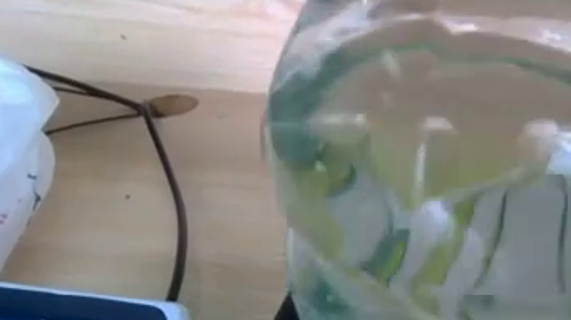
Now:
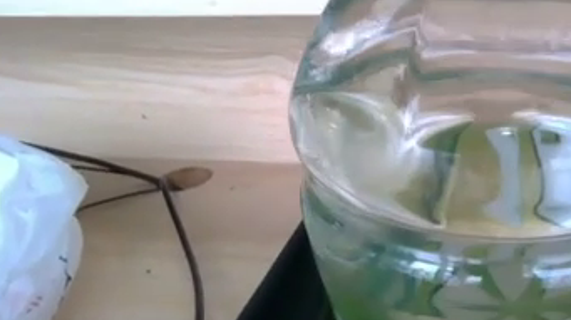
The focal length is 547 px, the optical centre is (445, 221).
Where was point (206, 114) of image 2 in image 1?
[192, 37]
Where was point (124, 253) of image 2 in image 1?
[101, 178]
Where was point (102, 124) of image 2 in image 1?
[78, 44]
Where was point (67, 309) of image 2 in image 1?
[37, 232]
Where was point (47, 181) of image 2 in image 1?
[13, 90]
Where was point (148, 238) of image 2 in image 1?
[127, 164]
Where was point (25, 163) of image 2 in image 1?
out of view
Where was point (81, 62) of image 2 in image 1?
out of view
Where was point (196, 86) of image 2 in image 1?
[181, 4]
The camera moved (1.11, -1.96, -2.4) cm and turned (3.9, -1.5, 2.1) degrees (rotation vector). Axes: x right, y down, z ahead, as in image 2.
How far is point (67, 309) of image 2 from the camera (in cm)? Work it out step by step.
Match in image 1: (37, 232)
Lens distortion: small
Corrected for the turn = (37, 232) rotated by (-3.9, 1.5, -2.1) degrees = (58, 283)
Disparity in y = 283 - 309 = -26 px
Pixels from centre = 283 - 221 = 62 px
Depth = (focal length * move down - pixels from centre * move ahead) / disparity = (547 * (-1.96) - 62 * (-2.4)) / (-26) = (-1072.12 - (-148.8)) / (-26) = -923.32 / (-26) = 35.5 cm
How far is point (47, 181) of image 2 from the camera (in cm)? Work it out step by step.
Match in image 1: (13, 90)
Lens distortion: too large to triangulate
Depth ≈ 34.4 cm
